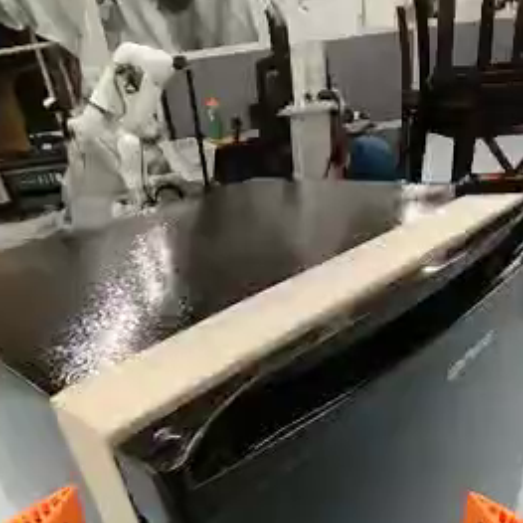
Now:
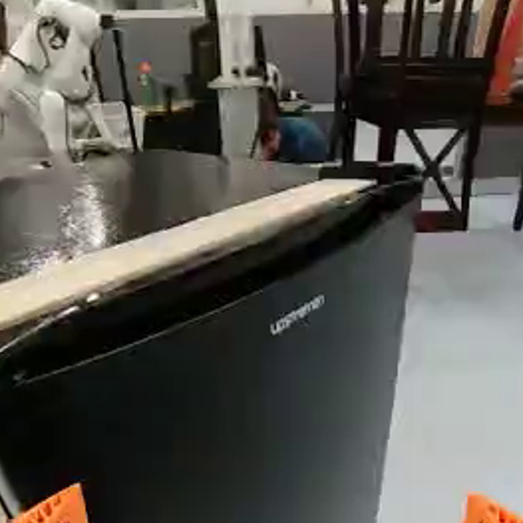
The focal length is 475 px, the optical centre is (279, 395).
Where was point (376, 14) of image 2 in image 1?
[448, 26]
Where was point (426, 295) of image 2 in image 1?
hidden
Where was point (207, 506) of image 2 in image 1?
out of view
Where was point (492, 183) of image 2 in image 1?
out of view
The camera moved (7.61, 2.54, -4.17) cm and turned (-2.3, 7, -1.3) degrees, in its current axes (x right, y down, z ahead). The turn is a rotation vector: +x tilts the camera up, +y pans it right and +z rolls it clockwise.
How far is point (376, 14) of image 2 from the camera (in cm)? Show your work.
Same point in image 1: (448, 26)
Lens distortion: too large to triangulate
Estimated depth ≈ 190.4 cm
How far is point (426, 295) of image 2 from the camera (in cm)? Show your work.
Same point in image 1: hidden, so can't triangulate
Estimated depth ≈ 219.6 cm
